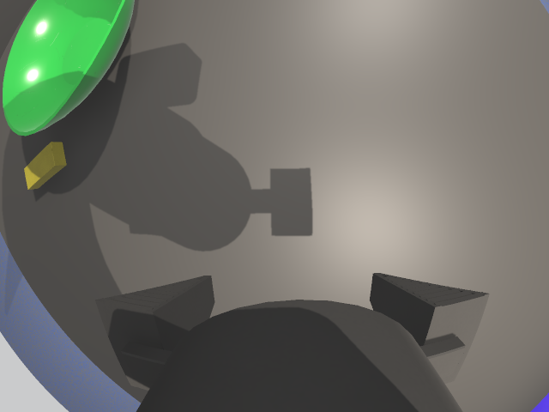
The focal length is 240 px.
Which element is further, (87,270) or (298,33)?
(87,270)

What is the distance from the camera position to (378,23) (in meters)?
0.139

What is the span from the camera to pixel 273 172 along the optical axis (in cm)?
16.3

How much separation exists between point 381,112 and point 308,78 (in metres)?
0.057

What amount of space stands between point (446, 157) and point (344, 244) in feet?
0.352

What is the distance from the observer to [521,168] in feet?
0.484

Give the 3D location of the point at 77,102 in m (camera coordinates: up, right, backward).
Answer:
(0.076, -0.145, -0.125)

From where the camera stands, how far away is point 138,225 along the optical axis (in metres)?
0.175

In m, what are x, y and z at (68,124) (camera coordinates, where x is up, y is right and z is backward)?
(0.078, -0.200, -0.165)

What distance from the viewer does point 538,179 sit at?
14.7 cm

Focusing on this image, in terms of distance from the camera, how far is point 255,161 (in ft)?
0.534

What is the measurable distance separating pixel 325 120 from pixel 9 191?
395 millimetres

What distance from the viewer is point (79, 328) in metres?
0.205

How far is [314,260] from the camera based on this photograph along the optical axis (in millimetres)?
172

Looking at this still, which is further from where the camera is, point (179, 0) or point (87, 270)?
point (87, 270)

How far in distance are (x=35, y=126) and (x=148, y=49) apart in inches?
4.68
